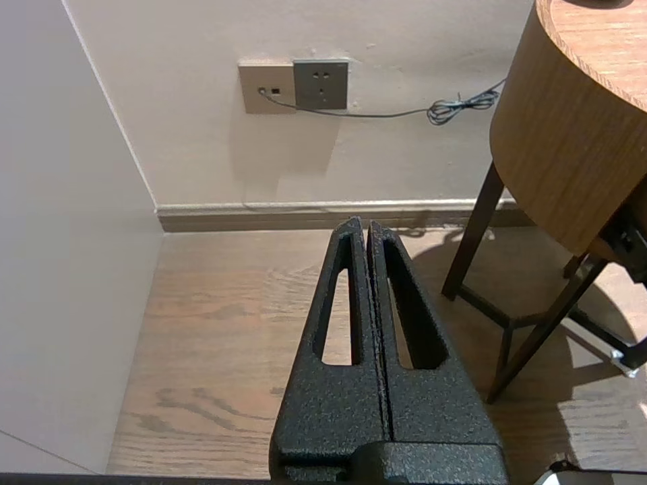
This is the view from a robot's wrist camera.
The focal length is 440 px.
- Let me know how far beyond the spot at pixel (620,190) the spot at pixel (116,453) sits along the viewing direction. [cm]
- approximately 31.4 centimeters
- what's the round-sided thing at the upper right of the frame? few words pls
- round wooden table
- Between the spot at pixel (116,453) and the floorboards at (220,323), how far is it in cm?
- approximately 24.9 centimeters
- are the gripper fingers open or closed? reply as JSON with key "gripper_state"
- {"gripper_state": "closed"}
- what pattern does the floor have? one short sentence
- The floor has a light brown wood grain pattern.
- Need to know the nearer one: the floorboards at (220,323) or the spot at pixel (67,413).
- the spot at pixel (67,413)
